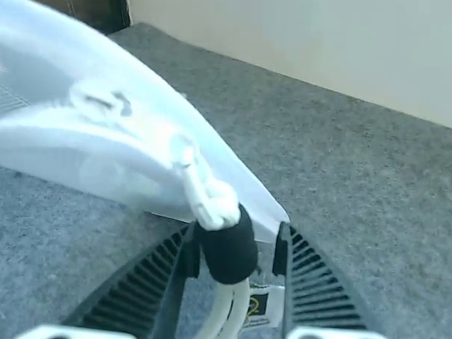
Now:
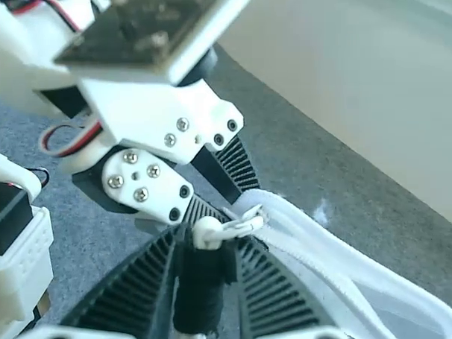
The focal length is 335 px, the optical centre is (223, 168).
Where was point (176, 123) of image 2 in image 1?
out of view
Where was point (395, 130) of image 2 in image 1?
[421, 54]
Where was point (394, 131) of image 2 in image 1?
[420, 56]
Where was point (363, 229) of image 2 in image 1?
[435, 221]
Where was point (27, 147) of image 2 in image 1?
out of view
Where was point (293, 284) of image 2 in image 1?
on the gripper
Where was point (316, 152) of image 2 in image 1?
[320, 123]
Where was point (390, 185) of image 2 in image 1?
[439, 134]
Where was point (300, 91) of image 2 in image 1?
[270, 48]
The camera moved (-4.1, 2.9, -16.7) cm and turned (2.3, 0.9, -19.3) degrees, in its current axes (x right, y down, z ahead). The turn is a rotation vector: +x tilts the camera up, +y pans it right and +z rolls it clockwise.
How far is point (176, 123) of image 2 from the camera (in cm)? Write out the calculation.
In image 1: out of view, so can't triangulate
Estimated depth ≈ 14.4 cm
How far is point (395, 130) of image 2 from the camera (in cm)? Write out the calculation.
In image 1: (421, 54)
Lens distortion: small
Without the rotation = (421, 54) rotated by (-2.3, -0.9, 19.3) degrees = (436, 139)
Parallax in x = 436 − 395 = 41 px
Pixels from centre = 436 − 223 = 213 px
Depth = (focal length × move right − pixels from centre × move ahead) / parallax = (335 × (-4.1) − 213 × (-16.7)) / 41 = (-1373.5 − (-3557.1)) / 41 = 2183.6 / 41 = 53.3 cm
